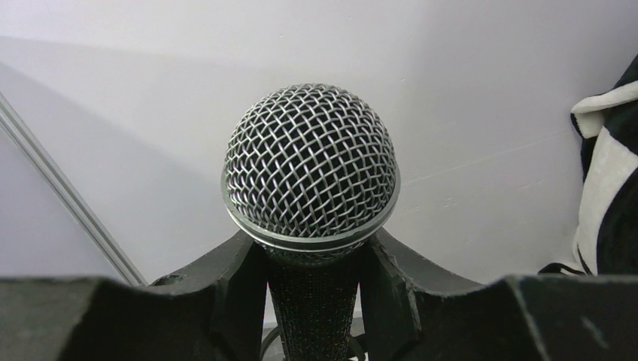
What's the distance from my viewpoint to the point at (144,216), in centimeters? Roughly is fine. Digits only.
78
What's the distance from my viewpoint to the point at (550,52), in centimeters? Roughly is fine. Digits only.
41
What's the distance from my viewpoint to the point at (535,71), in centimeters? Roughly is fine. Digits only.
42
